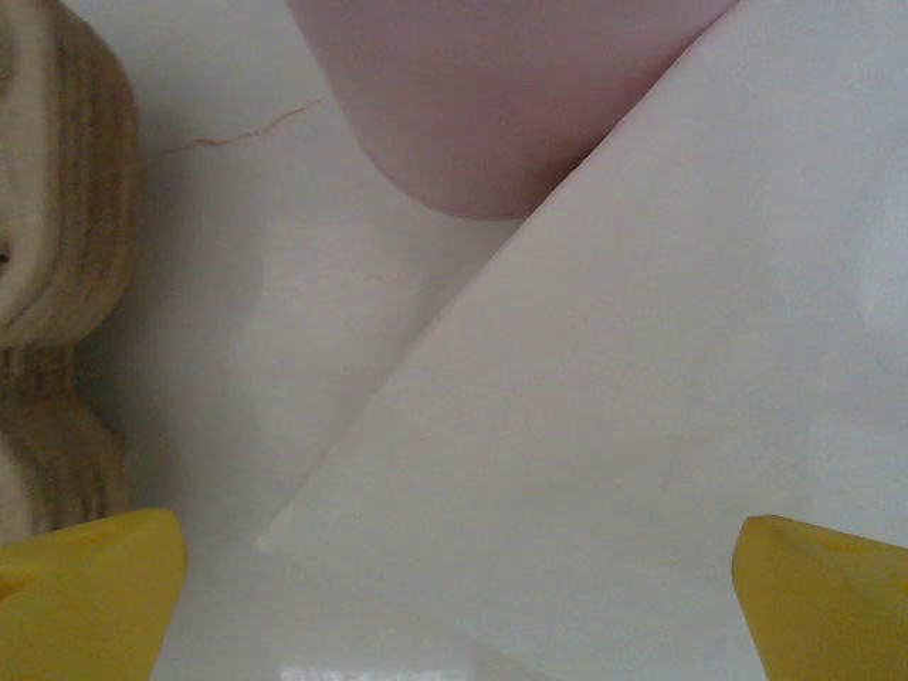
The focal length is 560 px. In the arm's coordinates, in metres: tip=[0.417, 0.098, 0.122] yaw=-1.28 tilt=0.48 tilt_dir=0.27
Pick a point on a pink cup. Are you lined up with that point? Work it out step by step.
Pink cup: at (477, 100)
Where the gripper would land: (453, 438)
Error right in the picture ≈ 0.003 m
Error up in the picture ≈ 0.081 m
Picture right, in the arm's axes = (cos(yaw), sin(yaw)) = (cos(-1.28), sin(-1.28)) = (0.287, -0.958)
Picture up, in the arm's axes = (-sin(yaw), cos(yaw)) = (0.958, 0.287)
Move = error right · picture right + error up · picture up = 0.003 · (0.287, -0.958) + 0.081 · (0.958, 0.287) = (0.078, 0.020) m
Target = tip + move = (0.417, 0.098) + (0.078, 0.020) = (0.495, 0.118) m
Distance to move = √(0.078² + 0.020²) = 0.081 m
Lined up (within 0.02 m)? 0.081 ≥ 0.02, so no
